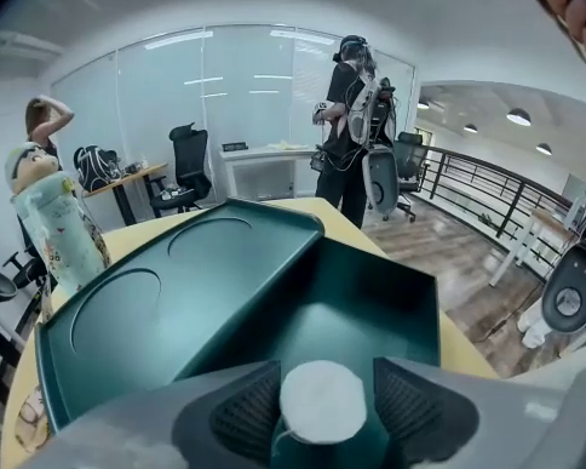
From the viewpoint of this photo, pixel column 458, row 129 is 4.13 meters away.
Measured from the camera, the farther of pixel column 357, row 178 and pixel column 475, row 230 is pixel column 475, row 230.
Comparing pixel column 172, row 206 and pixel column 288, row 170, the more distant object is pixel column 288, row 170.
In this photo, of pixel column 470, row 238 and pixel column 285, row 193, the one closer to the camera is pixel column 470, row 238.
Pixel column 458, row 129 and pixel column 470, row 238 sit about 5.07 meters from each other.
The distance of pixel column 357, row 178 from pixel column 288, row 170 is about 1.62 meters.
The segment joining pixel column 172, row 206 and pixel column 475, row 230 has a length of 3.68 meters.
